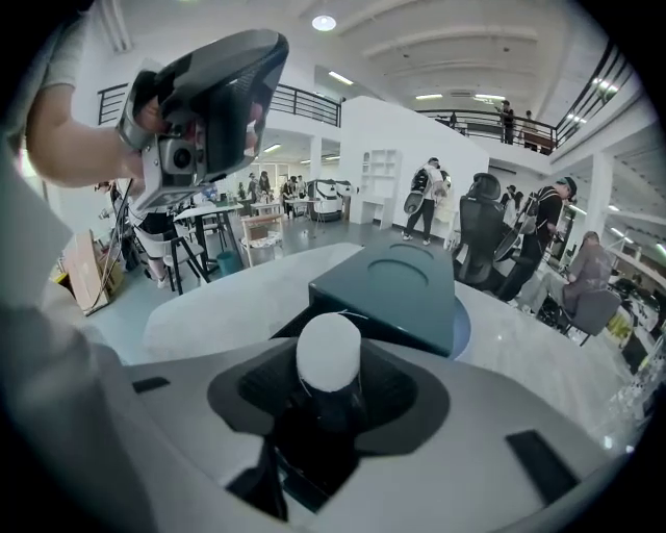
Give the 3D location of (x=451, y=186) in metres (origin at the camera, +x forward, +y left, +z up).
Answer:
(2.597, -2.434, 1.580)

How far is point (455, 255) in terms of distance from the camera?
1190 mm

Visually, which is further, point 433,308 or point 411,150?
point 411,150

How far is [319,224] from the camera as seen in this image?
152.60 inches

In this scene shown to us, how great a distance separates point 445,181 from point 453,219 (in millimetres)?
836

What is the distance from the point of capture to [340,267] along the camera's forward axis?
0.675ft

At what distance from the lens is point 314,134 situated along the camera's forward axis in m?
3.599

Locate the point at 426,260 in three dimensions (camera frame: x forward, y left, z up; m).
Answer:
(0.242, -0.157, 0.005)

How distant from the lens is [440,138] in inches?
92.64

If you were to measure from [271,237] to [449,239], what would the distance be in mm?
3204

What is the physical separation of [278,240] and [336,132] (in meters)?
4.498

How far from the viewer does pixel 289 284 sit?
33.2cm

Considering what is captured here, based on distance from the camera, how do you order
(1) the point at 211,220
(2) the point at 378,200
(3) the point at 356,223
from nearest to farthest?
(1) the point at 211,220, (2) the point at 378,200, (3) the point at 356,223

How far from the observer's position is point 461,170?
234.1 cm

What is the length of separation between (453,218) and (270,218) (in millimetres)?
3155

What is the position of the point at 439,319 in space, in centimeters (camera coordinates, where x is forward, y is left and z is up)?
(13.0, -10.3, -5.3)

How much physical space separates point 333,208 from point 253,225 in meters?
2.999

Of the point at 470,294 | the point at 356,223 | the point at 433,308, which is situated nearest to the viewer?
the point at 433,308

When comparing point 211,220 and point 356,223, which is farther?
point 356,223

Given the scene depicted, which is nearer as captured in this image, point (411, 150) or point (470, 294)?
point (470, 294)

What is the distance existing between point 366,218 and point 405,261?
4220 mm

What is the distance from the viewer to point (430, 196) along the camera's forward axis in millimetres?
2535

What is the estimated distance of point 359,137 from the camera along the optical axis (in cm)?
355.8
